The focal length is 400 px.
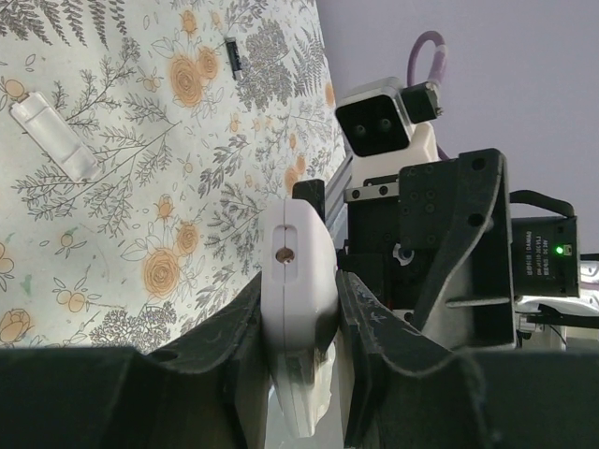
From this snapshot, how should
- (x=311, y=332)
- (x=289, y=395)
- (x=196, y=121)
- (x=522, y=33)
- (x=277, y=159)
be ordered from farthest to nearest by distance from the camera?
(x=522, y=33) → (x=277, y=159) → (x=196, y=121) → (x=289, y=395) → (x=311, y=332)

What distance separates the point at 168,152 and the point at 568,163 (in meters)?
0.64

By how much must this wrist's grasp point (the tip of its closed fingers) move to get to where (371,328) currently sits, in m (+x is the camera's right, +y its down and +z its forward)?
(0.012, 0.003, -0.059)

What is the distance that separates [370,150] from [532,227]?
4.75 inches

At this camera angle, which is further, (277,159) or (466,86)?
(466,86)

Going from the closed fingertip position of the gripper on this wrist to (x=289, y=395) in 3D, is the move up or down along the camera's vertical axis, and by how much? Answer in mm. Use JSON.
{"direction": "down", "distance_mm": 32}

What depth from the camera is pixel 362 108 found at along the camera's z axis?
0.25 m

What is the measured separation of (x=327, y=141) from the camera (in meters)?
0.68

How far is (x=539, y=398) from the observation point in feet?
0.10

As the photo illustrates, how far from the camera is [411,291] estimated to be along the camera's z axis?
0.25 meters

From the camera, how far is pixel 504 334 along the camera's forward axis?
0.19 metres

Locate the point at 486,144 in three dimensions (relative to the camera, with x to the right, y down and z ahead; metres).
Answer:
(0.324, -0.139, 0.683)

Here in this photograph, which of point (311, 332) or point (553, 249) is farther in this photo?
point (553, 249)

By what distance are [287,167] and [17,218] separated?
34.9 centimetres

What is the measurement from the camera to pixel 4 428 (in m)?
0.03

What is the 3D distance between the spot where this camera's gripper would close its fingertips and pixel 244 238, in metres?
0.31

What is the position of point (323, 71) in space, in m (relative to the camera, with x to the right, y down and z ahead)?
(0.040, -0.252, 0.662)

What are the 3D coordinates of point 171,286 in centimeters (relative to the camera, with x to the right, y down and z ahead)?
(-10.9, 5.3, 34.9)

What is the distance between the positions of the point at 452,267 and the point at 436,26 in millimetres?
569

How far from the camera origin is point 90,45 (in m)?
0.28

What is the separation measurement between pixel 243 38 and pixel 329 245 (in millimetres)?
398

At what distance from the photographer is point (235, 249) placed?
1.428 ft

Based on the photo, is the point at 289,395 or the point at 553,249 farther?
the point at 553,249

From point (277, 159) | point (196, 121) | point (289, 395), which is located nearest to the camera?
point (289, 395)

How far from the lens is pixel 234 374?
0.06 meters

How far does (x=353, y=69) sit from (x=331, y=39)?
2.40 inches

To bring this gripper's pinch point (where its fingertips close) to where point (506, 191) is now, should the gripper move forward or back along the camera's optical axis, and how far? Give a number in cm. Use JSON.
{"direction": "forward", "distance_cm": 5.5}
